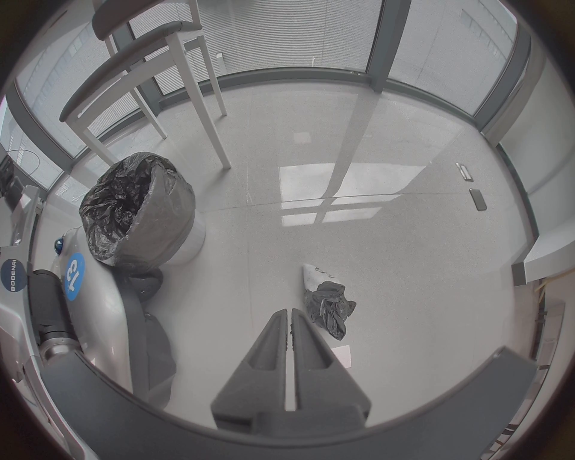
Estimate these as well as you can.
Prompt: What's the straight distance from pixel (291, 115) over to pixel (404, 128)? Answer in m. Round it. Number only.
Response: 0.59

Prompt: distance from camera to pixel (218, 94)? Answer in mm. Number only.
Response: 517

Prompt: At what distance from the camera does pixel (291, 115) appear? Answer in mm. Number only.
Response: 597

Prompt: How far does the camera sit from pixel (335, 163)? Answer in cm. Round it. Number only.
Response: 50

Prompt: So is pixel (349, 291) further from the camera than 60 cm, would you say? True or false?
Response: false

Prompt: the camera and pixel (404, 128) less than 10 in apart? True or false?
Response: false

